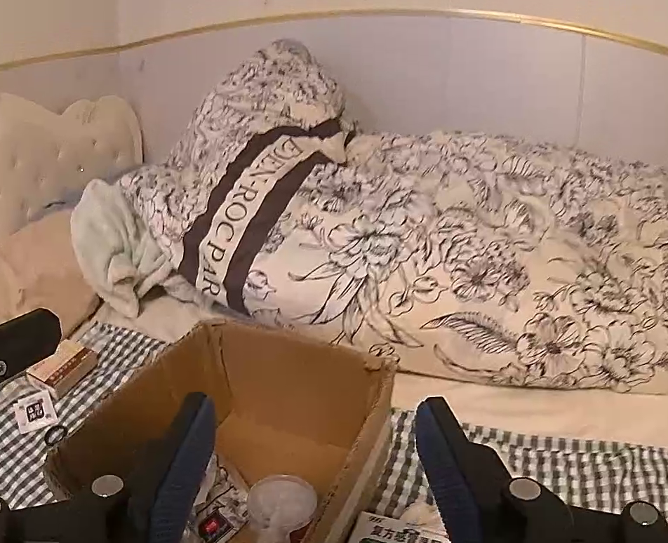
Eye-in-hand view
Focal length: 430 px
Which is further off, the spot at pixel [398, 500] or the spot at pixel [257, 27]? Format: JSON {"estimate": "spot at pixel [257, 27]"}
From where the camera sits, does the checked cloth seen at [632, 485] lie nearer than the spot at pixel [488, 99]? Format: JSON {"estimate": true}
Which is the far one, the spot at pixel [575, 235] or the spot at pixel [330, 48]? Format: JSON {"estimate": "spot at pixel [330, 48]"}
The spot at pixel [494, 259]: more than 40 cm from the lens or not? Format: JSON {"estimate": true}
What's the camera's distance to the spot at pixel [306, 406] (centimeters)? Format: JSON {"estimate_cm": 47.1}
